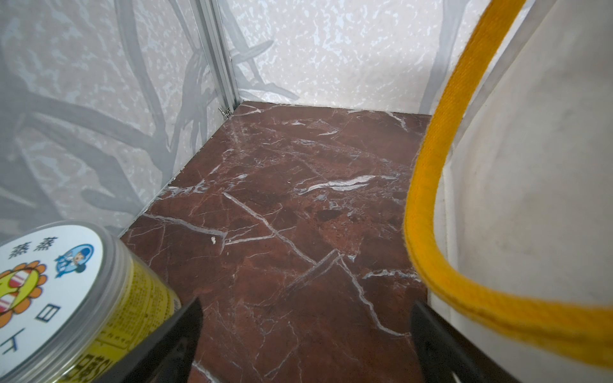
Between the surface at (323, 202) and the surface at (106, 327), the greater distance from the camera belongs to the surface at (323, 202).
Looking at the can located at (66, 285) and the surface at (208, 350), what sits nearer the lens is the can located at (66, 285).
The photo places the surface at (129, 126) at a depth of 28 cm.
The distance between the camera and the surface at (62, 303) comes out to 10 cm.
